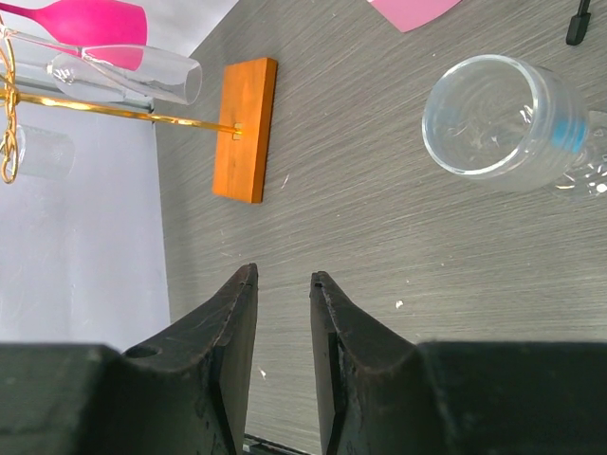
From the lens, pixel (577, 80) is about 32 cm away.
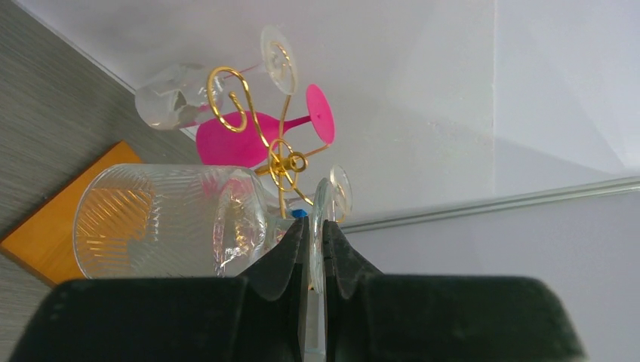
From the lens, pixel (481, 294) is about 3 cm away.
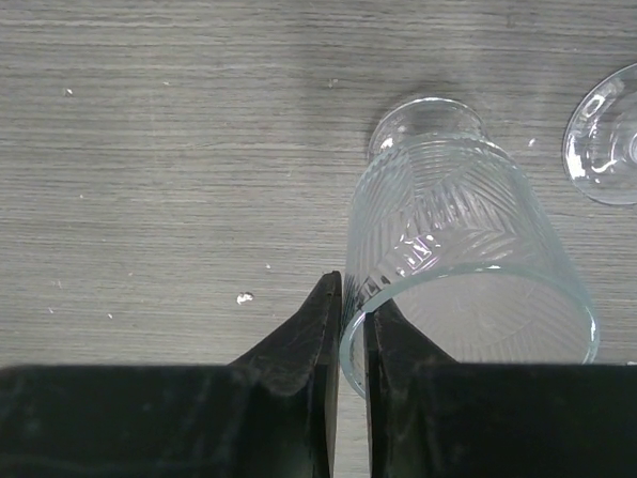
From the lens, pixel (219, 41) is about 20 cm away.
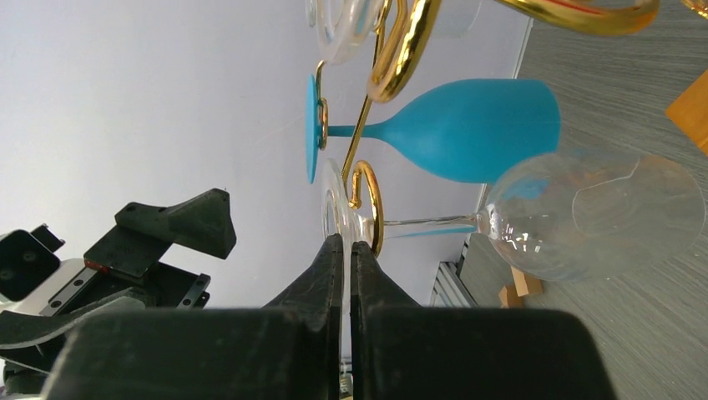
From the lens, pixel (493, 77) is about 61 cm away.
